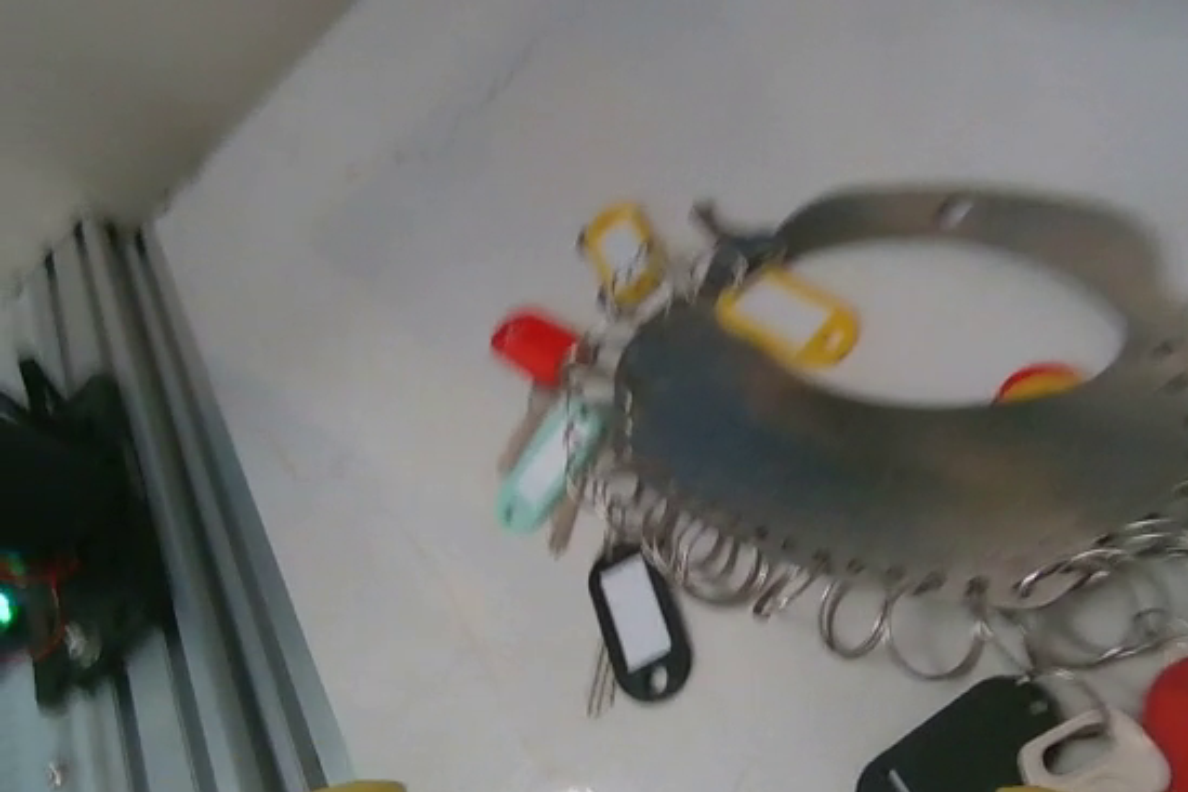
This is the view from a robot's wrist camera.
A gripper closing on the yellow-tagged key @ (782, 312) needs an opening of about 2.4 cm.
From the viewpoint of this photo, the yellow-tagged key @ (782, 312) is 25.4 cm away.
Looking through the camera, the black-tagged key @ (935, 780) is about 18.1 cm away.
